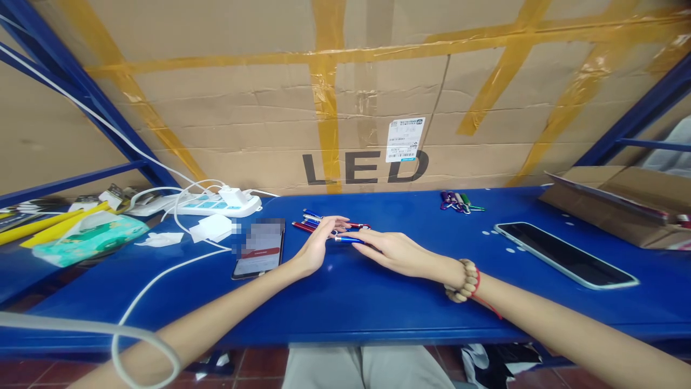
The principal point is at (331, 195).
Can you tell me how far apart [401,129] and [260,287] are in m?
0.464

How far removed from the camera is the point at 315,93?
0.340m

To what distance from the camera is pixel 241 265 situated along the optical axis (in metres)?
0.280

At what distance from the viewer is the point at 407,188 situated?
1.662ft

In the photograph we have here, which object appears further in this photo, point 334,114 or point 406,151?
point 406,151

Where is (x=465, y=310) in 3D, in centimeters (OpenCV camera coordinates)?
(16.8, 19.1, 21.3)

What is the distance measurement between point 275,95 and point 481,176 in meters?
0.590

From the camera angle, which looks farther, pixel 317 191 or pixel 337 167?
pixel 317 191

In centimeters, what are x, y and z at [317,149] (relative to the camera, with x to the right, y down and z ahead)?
(-3.6, -15.2, 42.8)

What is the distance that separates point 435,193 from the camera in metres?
0.483

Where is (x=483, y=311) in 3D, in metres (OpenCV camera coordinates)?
(0.186, 0.189, 0.208)

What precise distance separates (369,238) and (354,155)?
290 mm

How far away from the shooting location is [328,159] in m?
0.447

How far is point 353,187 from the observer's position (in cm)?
51.0

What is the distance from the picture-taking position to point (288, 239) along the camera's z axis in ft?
1.148

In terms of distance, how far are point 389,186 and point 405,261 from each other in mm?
322

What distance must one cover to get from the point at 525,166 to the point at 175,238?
88.6cm

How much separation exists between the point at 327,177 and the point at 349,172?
63mm

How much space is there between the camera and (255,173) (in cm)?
47.4

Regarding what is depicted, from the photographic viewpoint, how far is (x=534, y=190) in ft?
1.604

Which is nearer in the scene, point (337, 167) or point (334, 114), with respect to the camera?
point (334, 114)
